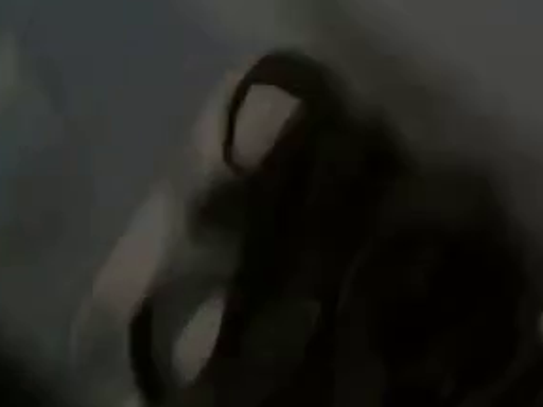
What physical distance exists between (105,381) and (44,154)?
3.34 inches

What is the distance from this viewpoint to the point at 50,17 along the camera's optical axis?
236 millimetres

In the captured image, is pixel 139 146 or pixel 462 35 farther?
pixel 139 146

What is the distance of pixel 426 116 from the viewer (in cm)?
21.0

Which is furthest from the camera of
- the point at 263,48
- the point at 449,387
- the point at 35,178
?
the point at 35,178

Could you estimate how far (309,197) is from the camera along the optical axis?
0.211 m

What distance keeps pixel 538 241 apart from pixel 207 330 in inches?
4.85

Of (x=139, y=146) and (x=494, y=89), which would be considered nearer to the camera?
(x=494, y=89)

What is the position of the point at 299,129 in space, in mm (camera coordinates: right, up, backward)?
(11, 26, -216)

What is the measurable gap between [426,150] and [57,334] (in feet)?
0.492

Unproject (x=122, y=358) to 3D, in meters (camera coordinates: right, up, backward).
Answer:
(-0.053, -0.057, -0.237)

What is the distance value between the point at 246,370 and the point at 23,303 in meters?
0.189

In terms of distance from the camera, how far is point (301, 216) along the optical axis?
8.26 inches

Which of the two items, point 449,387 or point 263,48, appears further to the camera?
point 263,48

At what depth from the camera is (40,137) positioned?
0.785ft

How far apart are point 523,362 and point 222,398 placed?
6.15 inches

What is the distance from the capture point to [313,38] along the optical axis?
21.7 cm

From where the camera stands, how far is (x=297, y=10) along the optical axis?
217 millimetres

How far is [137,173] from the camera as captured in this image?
0.763 feet

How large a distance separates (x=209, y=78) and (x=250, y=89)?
1.5 cm

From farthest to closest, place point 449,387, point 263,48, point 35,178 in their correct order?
1. point 35,178
2. point 263,48
3. point 449,387

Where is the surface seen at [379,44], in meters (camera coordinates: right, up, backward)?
(0.038, 0.055, -0.212)

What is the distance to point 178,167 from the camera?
0.229 m
